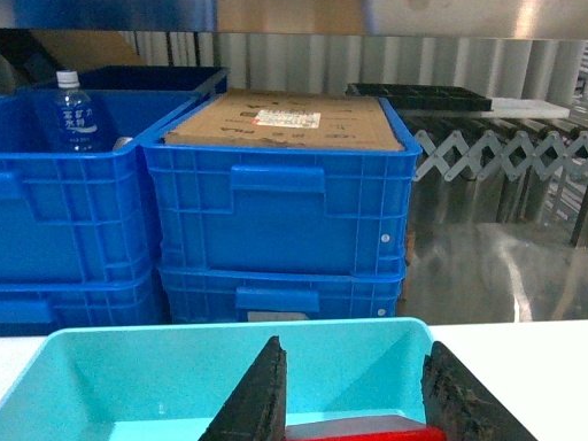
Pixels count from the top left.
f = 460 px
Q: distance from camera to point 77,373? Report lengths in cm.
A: 38.9
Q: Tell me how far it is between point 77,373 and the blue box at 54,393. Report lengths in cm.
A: 2.7
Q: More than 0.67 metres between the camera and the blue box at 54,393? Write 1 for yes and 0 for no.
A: 0
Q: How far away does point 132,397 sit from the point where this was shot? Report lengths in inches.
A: 15.9
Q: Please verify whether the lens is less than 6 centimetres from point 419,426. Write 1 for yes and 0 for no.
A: 0
